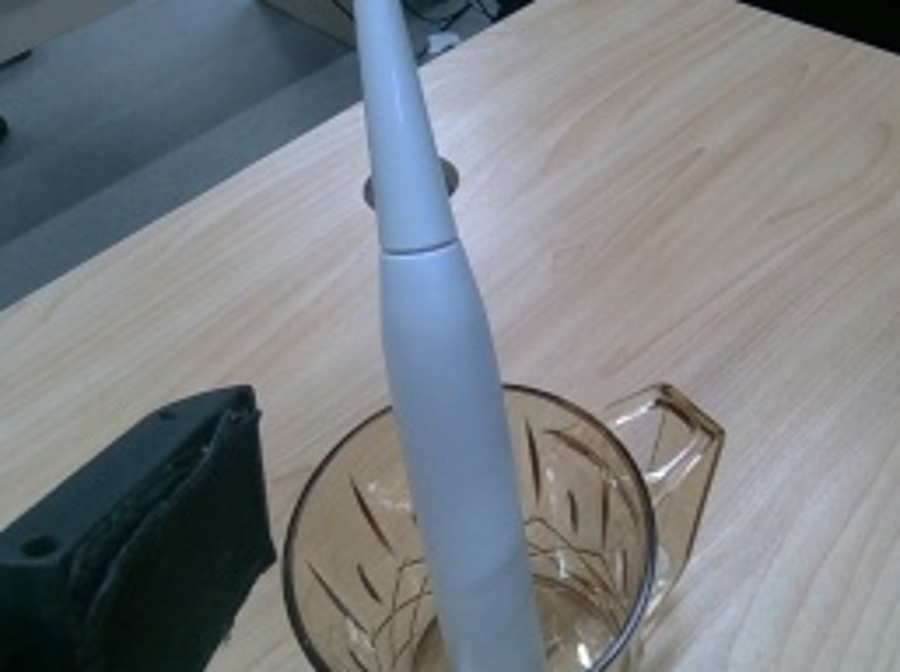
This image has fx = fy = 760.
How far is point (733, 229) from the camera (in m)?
0.347
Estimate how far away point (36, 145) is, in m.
1.569
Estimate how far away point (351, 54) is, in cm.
166.4
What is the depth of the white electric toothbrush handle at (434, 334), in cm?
15.2
